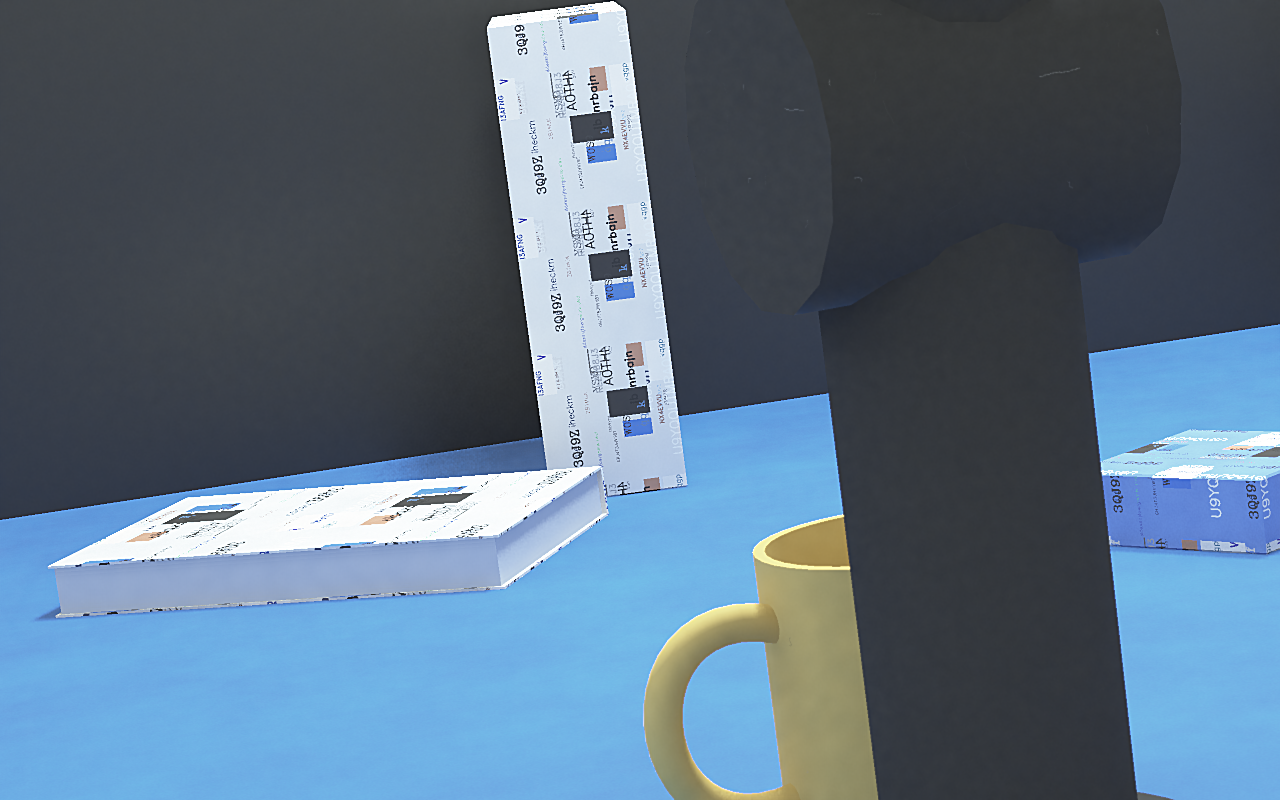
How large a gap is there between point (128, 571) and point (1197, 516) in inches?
16.96

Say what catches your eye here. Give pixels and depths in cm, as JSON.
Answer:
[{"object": "book", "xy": [334, 543], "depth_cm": 123.9}]

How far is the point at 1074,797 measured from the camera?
2.176 feet

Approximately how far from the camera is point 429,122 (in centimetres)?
154.4

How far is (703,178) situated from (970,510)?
0.313 feet

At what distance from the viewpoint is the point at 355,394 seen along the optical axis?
1.556m

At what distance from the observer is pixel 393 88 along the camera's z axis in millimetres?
1539

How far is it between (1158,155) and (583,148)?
72.3cm

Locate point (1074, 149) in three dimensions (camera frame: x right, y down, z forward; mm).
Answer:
(89, -51, 641)

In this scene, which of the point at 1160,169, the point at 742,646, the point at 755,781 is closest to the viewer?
the point at 1160,169

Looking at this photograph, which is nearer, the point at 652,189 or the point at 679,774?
the point at 679,774

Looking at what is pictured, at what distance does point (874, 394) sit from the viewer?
0.656m

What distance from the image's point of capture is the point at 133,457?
60.77 inches

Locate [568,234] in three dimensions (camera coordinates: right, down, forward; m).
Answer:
(-0.031, -0.072, 1.363)

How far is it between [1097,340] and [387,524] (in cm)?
48.8

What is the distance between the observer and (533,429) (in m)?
1.572

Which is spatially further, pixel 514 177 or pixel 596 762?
pixel 514 177

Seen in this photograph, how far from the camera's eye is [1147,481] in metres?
1.130
